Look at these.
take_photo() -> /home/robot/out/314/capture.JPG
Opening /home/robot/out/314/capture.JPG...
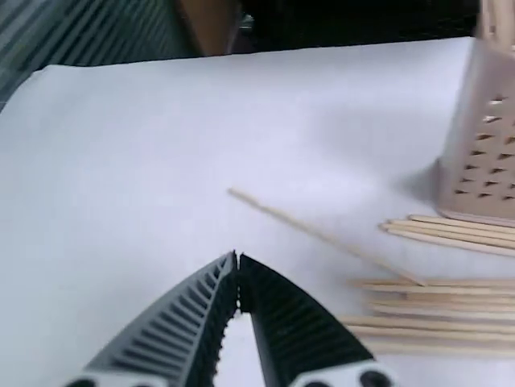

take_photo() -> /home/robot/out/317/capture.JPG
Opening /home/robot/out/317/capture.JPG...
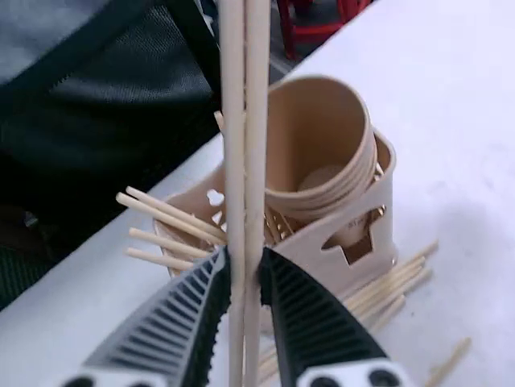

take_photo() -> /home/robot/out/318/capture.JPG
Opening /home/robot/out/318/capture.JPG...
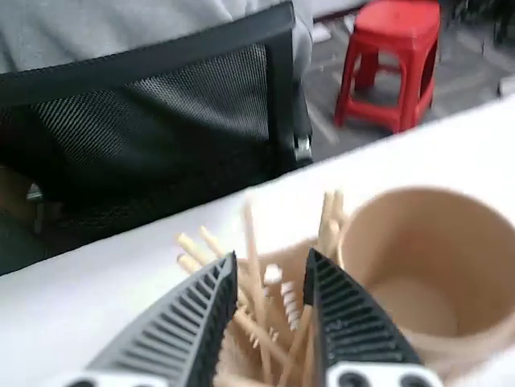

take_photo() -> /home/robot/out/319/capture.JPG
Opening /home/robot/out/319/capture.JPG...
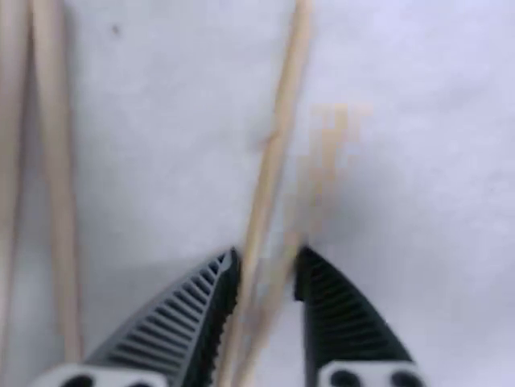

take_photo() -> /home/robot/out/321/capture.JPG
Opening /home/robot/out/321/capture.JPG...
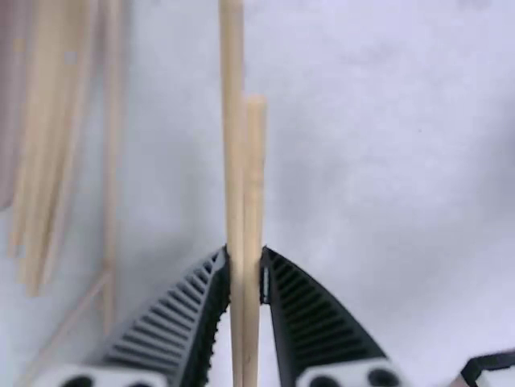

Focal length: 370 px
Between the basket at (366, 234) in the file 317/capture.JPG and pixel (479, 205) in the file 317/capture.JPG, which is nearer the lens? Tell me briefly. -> Closer: the basket at (366, 234) in the file 317/capture.JPG
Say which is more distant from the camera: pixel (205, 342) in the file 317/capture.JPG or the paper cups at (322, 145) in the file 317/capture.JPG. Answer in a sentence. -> The paper cups at (322, 145) in the file 317/capture.JPG is more distant.
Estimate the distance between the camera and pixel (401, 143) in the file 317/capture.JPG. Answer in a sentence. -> I'd say 14.0 in.
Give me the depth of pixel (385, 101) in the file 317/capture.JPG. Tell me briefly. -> Approximately 15.0 in.
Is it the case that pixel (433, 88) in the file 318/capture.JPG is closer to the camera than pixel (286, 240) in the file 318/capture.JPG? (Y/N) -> N
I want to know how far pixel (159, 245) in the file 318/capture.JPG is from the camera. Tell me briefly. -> Around 14.2 in.
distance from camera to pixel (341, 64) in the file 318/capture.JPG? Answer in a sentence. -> That's 73.3 in.
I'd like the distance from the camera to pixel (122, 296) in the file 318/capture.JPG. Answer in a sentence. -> I'd say 13.2 in.
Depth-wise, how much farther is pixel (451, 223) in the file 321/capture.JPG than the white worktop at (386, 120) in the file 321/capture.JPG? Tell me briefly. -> Around 0.9 in deeper.
